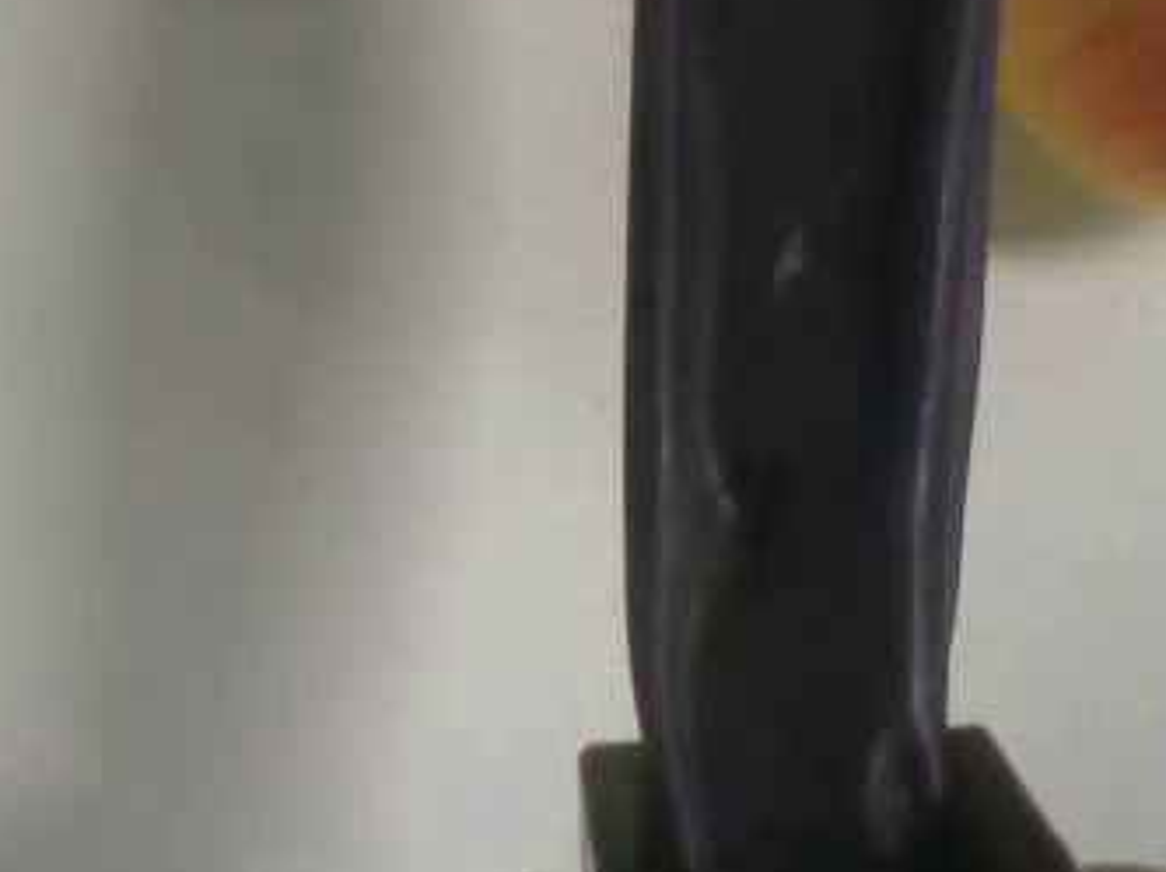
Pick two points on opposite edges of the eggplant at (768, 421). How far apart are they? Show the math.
True span ~ 2.8 cm
Endpoints: (623, 415), (973, 431)
Apparent span = sqrt((973 - 623)**2 + (431 - 415)**2) = 350 px
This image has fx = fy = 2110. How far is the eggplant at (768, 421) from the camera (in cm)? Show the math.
Depth = focal length * true span / apparent span = 2110 * 2.8 / 350 = 16.9 cm
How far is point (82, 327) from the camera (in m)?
0.288
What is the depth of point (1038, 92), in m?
0.292
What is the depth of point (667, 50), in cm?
16.5
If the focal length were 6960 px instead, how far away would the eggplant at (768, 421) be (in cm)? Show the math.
Depth = focal length * true span / apparent span = 6960 * 2.8 / 350 = 55.7 cm
